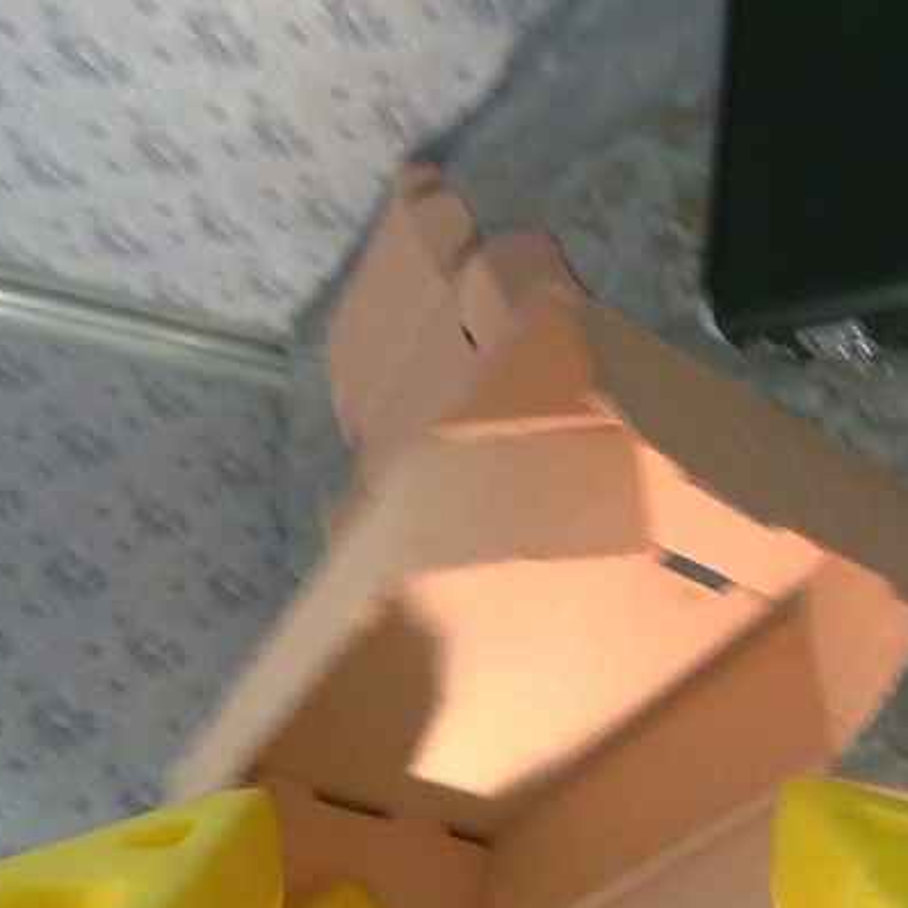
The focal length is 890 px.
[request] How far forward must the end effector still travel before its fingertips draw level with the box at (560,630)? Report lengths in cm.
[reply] 11
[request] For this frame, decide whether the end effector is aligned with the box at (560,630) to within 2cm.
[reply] No
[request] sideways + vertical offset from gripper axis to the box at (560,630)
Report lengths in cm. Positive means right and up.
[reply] [1, -5]
